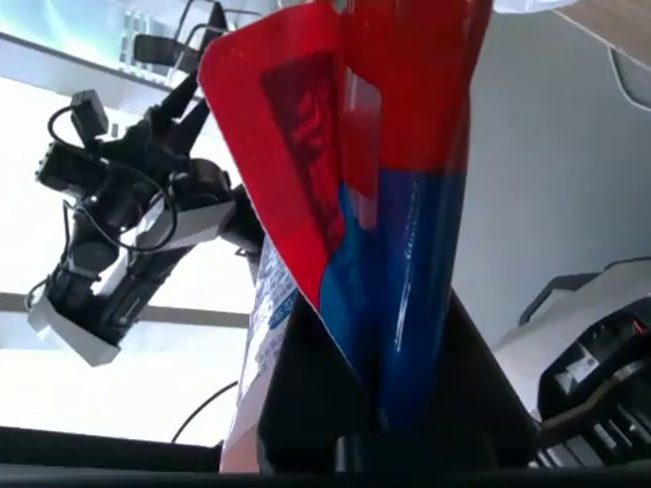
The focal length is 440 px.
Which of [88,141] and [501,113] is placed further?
[501,113]

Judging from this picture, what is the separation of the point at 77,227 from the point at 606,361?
1006 mm

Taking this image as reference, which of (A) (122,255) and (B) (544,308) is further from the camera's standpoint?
(B) (544,308)

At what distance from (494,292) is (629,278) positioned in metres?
0.43

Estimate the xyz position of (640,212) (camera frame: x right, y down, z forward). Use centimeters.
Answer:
(71.4, -7.2, 100.4)

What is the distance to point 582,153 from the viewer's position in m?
1.15

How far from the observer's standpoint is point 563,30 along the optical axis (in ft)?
4.17

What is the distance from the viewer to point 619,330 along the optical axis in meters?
0.92

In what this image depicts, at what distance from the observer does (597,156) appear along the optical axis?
111.6cm

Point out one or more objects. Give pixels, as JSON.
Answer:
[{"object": "pouch", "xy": [364, 204]}]

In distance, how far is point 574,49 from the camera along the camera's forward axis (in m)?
1.24

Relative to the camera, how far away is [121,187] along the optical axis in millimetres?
529

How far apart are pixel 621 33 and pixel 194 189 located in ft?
1.57

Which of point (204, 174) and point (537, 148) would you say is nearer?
point (204, 174)

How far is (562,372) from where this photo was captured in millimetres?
984

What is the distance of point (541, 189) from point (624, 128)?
0.24 m

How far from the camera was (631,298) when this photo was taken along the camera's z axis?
87.7 cm

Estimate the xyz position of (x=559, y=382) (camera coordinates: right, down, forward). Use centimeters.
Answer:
(52.0, 30.9, 98.8)
